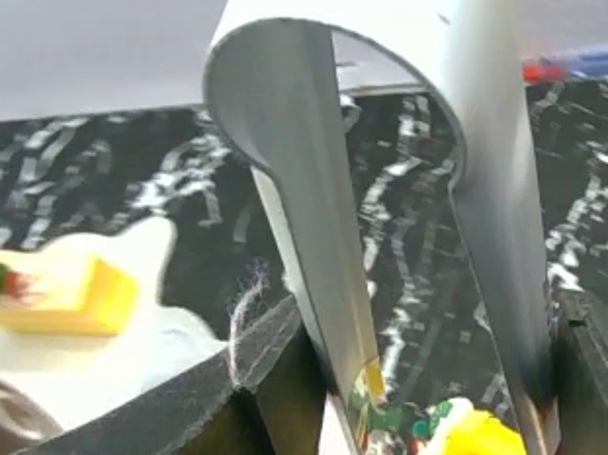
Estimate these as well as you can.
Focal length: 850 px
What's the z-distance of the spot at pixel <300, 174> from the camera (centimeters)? 9.8
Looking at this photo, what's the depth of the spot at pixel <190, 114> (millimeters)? 722
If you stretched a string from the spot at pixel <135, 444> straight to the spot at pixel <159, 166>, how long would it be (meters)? 0.618
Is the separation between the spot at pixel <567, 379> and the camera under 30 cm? yes
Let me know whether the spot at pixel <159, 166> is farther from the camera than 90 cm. no
